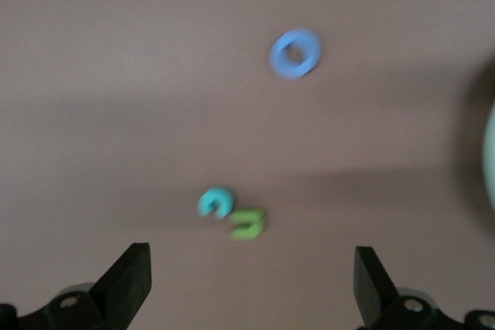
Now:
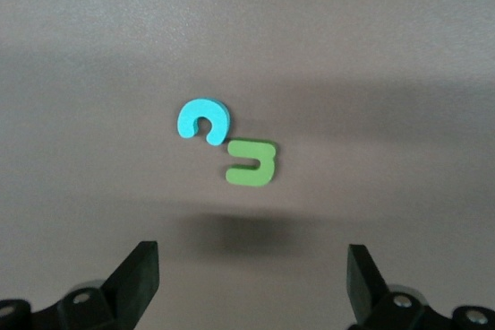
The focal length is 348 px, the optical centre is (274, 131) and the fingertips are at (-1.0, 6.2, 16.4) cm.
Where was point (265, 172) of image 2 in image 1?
[256, 229]
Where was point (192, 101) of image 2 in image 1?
[206, 193]
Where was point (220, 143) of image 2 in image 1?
[226, 214]
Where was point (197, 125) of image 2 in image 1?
[211, 206]
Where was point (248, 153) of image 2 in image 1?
[244, 218]
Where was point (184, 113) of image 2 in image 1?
[201, 201]
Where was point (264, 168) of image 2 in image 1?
[255, 225]
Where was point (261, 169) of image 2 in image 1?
[253, 226]
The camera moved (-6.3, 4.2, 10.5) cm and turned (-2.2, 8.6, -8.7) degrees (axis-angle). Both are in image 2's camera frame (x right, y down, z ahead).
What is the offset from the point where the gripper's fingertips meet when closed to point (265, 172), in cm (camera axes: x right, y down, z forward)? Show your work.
Same point in image 1: (256, 229)
Lens distortion: small
Corrected for the turn = (256, 229) rotated by (2.2, -8.6, 8.7) degrees = (190, 209)
Shift in x = 190 - 265 = -75 px
Pixels from centre = 190 - 274 = -84 px
Depth = (focal length * move right - pixels from centre * move ahead) / shift = (348 * (-6.3) - (-84) * 10.5) / (-75) = (-2192.4 - (-882)) / (-75) = -1310.4 / (-75) = 17.5 cm
Right of the camera = (x - centre x) * depth / focal length = (265 - 274) * 17.5 / 348 = -0.5 cm
Down from the camera = (y - centre y) * depth / focal length = (172 - 131) * 17.5 / 348 = 2.1 cm
From the fingertips = (right, down, depth) - fingertips = (-0.5, 2.1, 17.5) - (-1.0, 6.2, 16.4) = (0.5, -4.1, 1.1) cm
Between the fingers? no
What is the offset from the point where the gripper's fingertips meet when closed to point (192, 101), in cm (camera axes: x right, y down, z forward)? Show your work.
Same point in image 1: (206, 193)
Lens distortion: small
Corrected for the turn = (206, 193) rotated by (2.2, -8.6, 8.7) degrees = (142, 166)
Shift in y = 166 - 101 = 65 px
Pixels from centre = 166 - 131 = 35 px
Depth = (focal length * move down - pixels from centre * move ahead) / shift = (348 * 4.2 - 35 * 10.5) / 65 = (1461.6 - 367.5) / 65 = 1094.1 / 65 = 16.8 cm
Right of the camera = (x - centre x) * depth / focal length = (192 - 274) * 16.8 / 348 = -4.0 cm
Down from the camera = (y - centre y) * depth / focal length = (101 - 131) * 16.8 / 348 = -1.4 cm
From the fingertips = (right, down, depth) - fingertips = (-4.0, -1.4, 16.8) - (-1.0, 6.2, 16.4) = (-3.0, -7.6, 0.4) cm
Between the fingers? no
